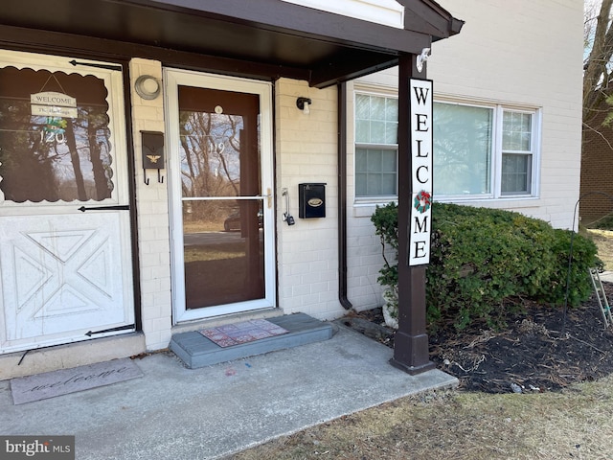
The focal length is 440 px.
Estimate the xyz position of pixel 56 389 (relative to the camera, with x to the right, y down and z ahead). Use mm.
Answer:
(-1753, 1116, 3092)

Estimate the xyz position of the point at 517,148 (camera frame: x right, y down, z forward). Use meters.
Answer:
(3.11, -1.21, 6.51)

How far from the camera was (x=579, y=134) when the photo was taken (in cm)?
705

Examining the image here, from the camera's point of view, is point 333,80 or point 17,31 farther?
point 333,80

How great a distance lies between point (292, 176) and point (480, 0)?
3.71 metres

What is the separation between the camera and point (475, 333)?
13.6 feet

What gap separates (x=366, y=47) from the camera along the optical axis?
312 cm

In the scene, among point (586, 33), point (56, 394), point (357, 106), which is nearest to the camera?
point (56, 394)

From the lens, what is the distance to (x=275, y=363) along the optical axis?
11.7ft

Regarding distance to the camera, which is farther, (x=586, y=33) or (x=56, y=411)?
(x=586, y=33)

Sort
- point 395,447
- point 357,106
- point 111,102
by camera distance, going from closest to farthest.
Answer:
point 395,447 < point 111,102 < point 357,106

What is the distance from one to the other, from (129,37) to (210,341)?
8.13ft

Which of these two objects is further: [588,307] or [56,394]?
[588,307]

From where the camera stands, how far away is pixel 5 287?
10.8ft

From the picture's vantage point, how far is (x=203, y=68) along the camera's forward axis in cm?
385

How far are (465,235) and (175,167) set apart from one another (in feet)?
8.54

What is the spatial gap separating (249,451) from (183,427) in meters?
0.46

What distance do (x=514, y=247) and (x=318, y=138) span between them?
6.96 feet

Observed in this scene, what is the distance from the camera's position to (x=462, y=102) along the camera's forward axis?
18.9 ft

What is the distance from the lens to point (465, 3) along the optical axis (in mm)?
5625

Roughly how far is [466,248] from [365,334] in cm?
129

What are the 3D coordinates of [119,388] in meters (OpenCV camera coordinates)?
(-1.32, 1.12, 3.12)

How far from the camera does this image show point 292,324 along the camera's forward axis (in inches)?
163
